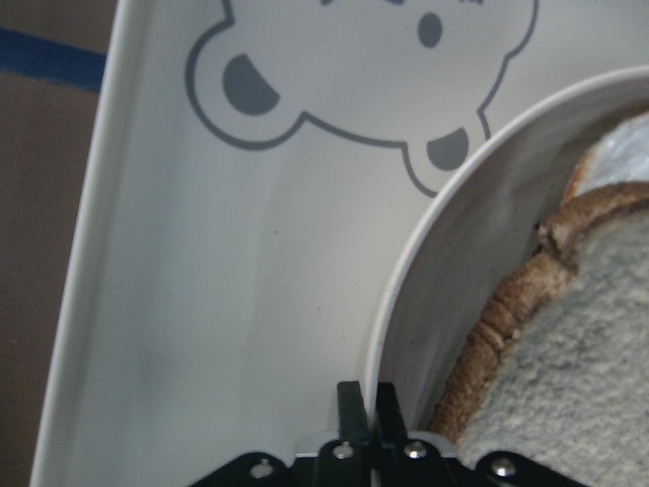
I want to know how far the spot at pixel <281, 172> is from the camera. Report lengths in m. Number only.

0.134

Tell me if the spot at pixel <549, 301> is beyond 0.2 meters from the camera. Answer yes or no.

No.

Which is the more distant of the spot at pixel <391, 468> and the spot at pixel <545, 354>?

spot at pixel <545, 354>

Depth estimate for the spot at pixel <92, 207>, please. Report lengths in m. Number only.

0.118

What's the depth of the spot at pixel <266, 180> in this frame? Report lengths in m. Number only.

0.133

